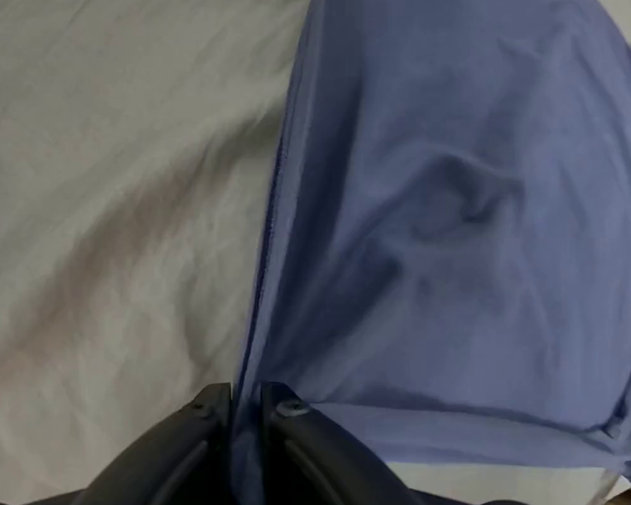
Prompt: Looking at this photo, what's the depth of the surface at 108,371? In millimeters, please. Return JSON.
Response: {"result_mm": 115}

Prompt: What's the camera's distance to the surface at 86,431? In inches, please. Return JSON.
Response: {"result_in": 4}

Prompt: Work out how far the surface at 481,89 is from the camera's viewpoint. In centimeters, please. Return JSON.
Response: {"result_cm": 17}

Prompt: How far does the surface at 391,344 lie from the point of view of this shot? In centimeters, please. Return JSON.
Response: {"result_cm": 15}

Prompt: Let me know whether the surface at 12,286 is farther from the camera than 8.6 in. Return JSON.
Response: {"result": false}

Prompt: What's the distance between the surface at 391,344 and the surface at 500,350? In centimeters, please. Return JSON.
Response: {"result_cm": 7}

